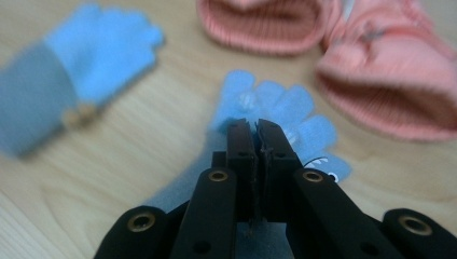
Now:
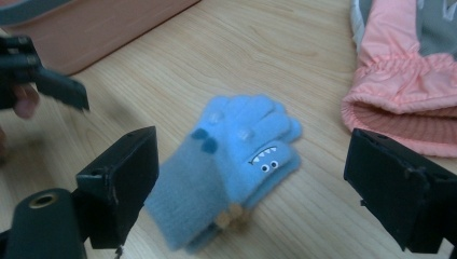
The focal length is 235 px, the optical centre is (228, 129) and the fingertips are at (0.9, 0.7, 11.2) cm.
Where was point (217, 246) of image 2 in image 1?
[54, 147]
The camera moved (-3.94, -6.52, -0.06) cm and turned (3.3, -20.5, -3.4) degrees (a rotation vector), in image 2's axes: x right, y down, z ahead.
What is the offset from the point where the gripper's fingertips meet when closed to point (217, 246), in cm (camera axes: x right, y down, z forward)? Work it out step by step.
Same point in image 1: (54, 147)
Lens distortion: small
Corrected for the turn = (54, 147) rotated by (-3.3, 20.5, 3.4) degrees = (159, 150)
Parallax in y = 150 - 246 = -96 px
Pixels from centre = 150 - 129 = 21 px
Depth = (focal length * move down - pixels from centre * move ahead) / parallax = (235 * (-6.52) - 21 * (-0.06)) / (-96) = (-1532.2 - (-1.26)) / (-96) = -1530.94 / (-96) = 15.9 cm
Right of the camera = (x - centre x) * depth / focal length = (217 - 228) * 15.9 / 235 = -0.7 cm
Down from the camera = (y - centre y) * depth / focal length = (246 - 129) * 15.9 / 235 = 7.9 cm
Offset = (right, down, depth) - fingertips = (-0.7, 7.9, 15.9) - (0.9, 0.7, 11.2) = (-1.6, 7.2, 4.7) cm
Between the fingers? no
